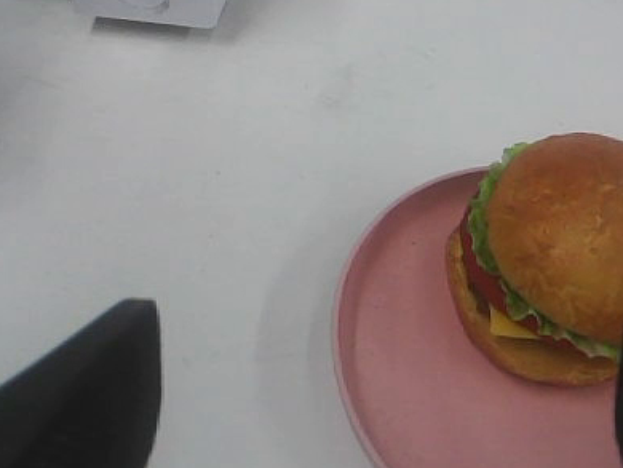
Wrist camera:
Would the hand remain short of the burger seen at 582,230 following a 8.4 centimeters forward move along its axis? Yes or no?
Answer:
yes
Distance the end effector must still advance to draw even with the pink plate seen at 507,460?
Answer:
~17.6 centimeters
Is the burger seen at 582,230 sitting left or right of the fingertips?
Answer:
right
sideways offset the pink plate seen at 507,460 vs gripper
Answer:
5.0 centimeters to the right
